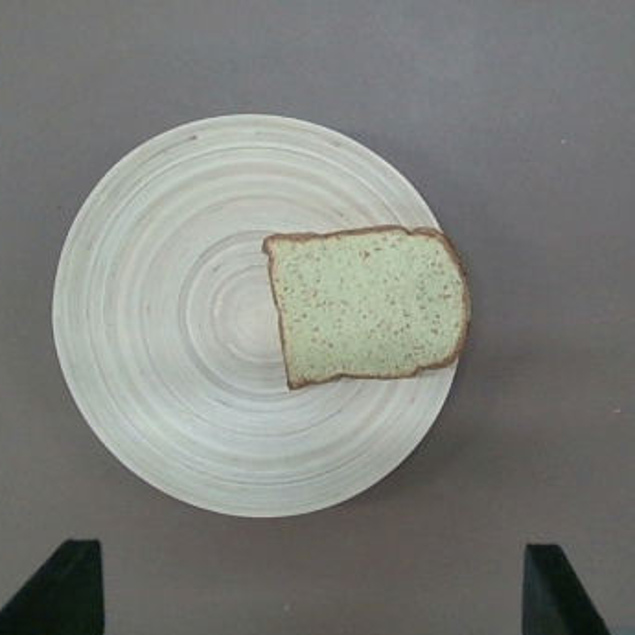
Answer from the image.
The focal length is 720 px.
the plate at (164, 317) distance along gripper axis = 39 centimetres
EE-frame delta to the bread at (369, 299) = right by 2 centimetres / up by 2 centimetres / forward by 35 centimetres
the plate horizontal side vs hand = left
